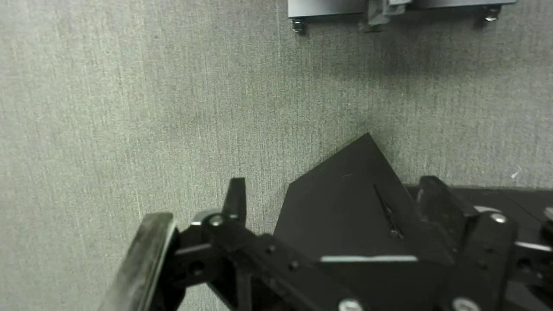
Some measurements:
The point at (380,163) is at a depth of 73 cm.
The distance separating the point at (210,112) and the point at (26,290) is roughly 133 cm.
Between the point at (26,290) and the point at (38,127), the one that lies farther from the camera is the point at (26,290).
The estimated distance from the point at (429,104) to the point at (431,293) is 107 cm.
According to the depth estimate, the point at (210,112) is 116 cm from the camera.
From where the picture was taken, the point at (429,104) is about 103 cm away.
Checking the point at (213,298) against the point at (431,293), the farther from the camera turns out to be the point at (213,298).
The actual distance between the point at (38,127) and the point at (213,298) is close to 102 cm.
